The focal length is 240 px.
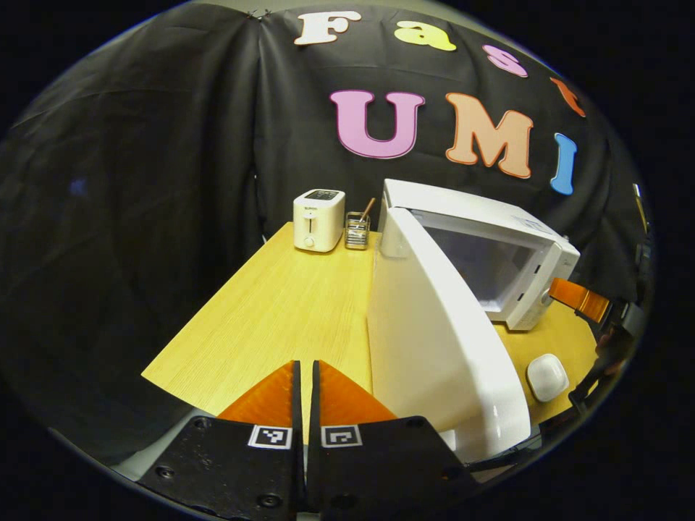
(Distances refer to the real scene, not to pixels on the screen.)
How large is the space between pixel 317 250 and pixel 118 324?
573 mm

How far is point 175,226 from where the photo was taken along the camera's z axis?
0.468 meters

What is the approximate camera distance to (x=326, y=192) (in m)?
0.711

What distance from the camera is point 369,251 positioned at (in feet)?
2.284

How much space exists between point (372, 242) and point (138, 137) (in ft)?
2.485

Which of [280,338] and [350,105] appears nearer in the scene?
[280,338]

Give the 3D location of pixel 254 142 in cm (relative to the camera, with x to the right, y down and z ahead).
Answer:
(-32.9, -51.4, 71.4)

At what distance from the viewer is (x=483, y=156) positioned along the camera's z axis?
606 millimetres

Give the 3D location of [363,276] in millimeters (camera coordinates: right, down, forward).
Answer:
(39, 43, 571)

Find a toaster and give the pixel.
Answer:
(318, 220)

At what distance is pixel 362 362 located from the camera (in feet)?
1.119

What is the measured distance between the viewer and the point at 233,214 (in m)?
0.743

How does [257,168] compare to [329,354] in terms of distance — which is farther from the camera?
[257,168]

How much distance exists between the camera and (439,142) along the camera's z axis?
2.066ft

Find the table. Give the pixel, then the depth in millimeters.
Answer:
(279, 318), 403 millimeters

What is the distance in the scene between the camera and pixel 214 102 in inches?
18.90

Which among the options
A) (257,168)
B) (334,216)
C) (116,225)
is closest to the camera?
(116,225)

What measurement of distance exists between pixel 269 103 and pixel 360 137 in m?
0.373

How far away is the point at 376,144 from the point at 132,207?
748 millimetres
